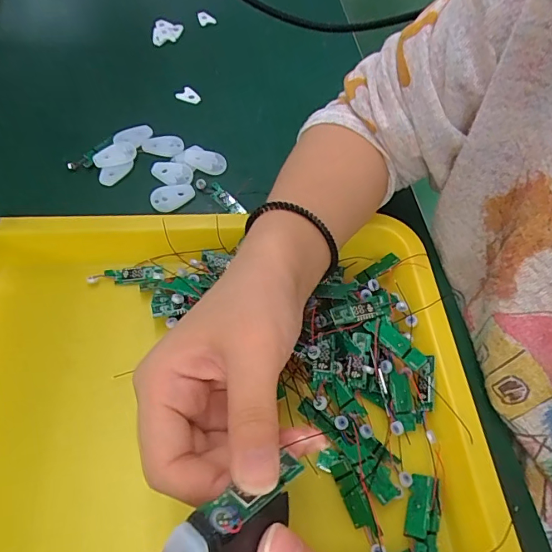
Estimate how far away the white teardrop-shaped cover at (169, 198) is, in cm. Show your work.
Opposite edges: (150, 202), (195, 194)
Actual size ~ 3.8 cm
Size in the image = sqrt((195 - 150)**2 + (202 - 194)**2) = 46 px
Focal length ~ 440 px
Depth = focal length * actual size / size in the image = 440 * 3.8 / 46 = 36.3 cm
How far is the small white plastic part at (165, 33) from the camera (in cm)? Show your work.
Opposite edges: (152, 33), (182, 33)
Actual size ~ 3.3 cm
Size in the image = 182 - 152 = 30 px
Depth = focal length * actual size / size in the image = 440 * 3.3 / 30 = 48.4 cm
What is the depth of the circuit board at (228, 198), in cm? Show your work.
Opposite edges: (213, 183), (245, 214)
Actual size ~ 3.7 cm
Size in the image = sqrt((245 - 213)**2 + (214 - 183)**2) = 45 px
Depth = focal length * actual size / size in the image = 440 * 3.7 / 45 = 36.2 cm
